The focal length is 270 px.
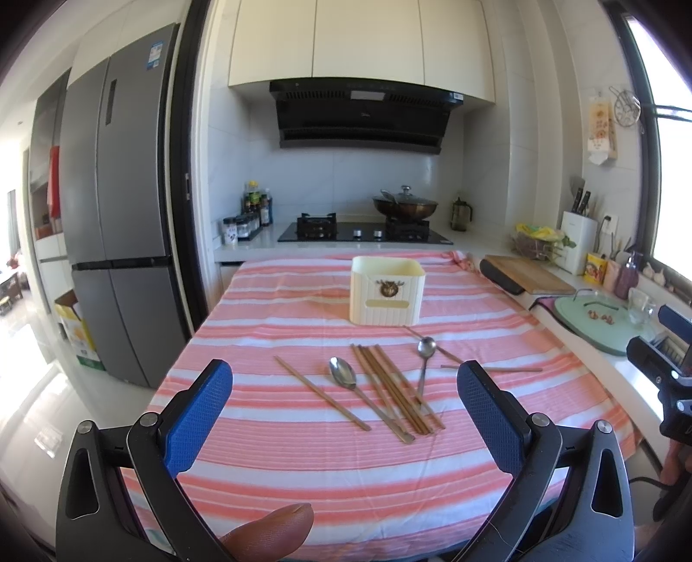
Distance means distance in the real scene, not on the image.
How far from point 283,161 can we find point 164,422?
4.951 feet

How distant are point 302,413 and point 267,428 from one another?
5.7cm

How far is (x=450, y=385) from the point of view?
1.344ft

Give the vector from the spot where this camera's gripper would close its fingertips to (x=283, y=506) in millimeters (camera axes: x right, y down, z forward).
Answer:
(-67, 210, 86)

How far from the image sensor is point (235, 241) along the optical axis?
1011 mm

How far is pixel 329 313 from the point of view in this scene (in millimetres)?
636

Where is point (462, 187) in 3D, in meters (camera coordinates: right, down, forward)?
(0.709, -0.590, 1.408)

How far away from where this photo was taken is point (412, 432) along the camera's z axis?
12.81 inches

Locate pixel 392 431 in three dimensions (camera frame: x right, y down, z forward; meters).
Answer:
(0.067, 0.202, 0.328)

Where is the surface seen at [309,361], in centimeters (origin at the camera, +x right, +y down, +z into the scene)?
(-6.4, 13.8, 47.3)

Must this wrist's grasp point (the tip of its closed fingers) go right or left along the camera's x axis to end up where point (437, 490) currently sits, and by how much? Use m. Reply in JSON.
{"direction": "right", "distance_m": 0.110}

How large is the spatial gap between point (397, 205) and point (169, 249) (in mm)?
959

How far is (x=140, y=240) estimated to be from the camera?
85.1cm

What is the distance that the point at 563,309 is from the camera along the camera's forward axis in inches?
19.64

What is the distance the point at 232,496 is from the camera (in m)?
0.22

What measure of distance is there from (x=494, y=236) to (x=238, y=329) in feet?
3.84

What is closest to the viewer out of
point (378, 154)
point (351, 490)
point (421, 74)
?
point (351, 490)

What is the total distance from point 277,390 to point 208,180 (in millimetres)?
830

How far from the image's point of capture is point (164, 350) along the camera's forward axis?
1055mm

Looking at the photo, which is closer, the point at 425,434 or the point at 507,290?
the point at 425,434

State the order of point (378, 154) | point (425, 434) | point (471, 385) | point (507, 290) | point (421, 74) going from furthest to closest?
point (378, 154)
point (421, 74)
point (507, 290)
point (425, 434)
point (471, 385)

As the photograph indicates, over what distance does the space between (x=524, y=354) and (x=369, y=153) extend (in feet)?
4.21

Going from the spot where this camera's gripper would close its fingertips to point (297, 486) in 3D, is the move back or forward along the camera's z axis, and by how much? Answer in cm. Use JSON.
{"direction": "forward", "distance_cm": 11.3}

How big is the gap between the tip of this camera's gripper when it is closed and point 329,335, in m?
0.43

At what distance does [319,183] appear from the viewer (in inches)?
55.77

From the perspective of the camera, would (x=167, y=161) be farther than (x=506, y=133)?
No

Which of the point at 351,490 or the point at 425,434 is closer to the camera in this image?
the point at 351,490
